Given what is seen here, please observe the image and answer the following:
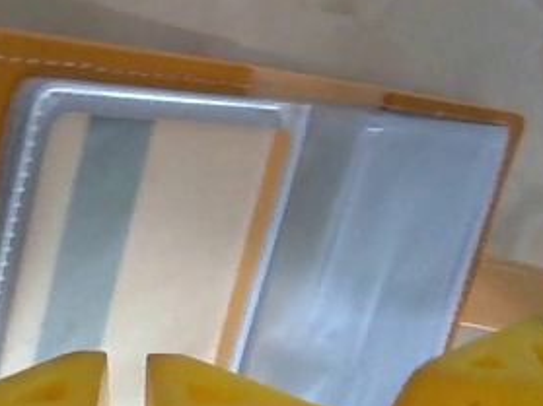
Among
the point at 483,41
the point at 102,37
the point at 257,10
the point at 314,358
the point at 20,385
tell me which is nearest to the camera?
the point at 20,385

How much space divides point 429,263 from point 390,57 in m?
0.051

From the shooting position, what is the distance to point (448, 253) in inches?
7.71

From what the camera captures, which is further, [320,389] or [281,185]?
[320,389]

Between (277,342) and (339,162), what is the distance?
3.8 cm

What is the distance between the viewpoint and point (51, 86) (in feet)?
0.314

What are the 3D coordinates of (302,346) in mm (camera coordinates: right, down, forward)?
(6, 29, 166)

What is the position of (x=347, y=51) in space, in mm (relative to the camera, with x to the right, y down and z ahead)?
(15, -31, 157)

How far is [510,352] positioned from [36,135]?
0.090 m

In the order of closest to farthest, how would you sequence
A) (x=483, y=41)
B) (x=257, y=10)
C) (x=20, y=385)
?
(x=20, y=385)
(x=257, y=10)
(x=483, y=41)

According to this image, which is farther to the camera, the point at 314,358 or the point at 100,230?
the point at 314,358

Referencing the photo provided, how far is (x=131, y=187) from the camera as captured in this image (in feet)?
0.374

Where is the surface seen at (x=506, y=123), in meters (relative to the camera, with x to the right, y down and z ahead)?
(0.058, -0.020, 0.204)

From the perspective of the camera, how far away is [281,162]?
14.1cm

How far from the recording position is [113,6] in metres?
0.110

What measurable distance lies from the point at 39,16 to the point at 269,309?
7.6cm

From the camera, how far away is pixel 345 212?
0.162 metres

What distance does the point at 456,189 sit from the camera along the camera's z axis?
0.620 ft

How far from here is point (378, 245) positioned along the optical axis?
0.571 ft

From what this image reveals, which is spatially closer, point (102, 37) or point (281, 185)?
point (102, 37)

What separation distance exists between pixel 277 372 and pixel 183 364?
0.077m

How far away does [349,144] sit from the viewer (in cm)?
15.6

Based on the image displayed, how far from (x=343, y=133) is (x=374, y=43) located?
0.023 m
